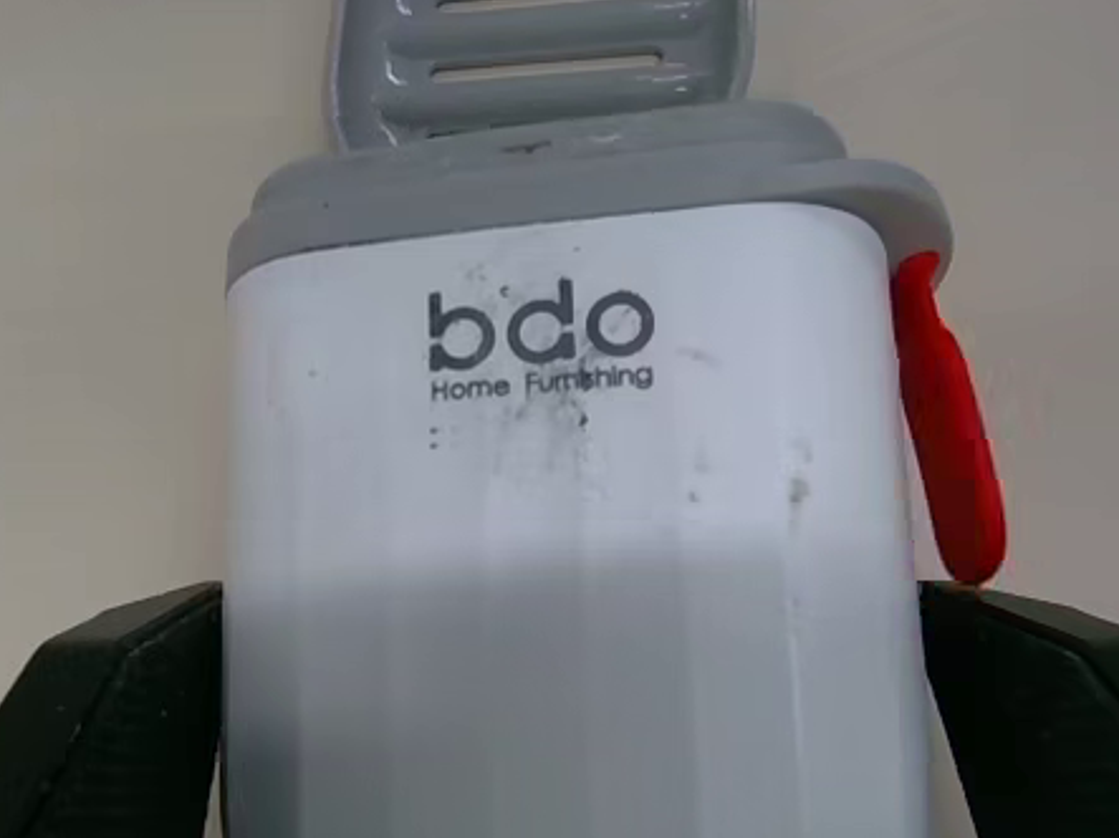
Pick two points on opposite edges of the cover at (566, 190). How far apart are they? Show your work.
Physical size ≈ 6.2 cm
Opposite edges: (256, 198), (928, 182)
Size in the image = √((928 − 256)² + (198 − 182)²) = 672 px
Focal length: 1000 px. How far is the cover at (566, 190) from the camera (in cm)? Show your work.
Depth = focal length × physical size ÷ size in the image = 1000 × 6.2 ÷ 672 = 9.2 cm
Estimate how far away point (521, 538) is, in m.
0.079
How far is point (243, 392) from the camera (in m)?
0.090
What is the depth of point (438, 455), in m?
0.082
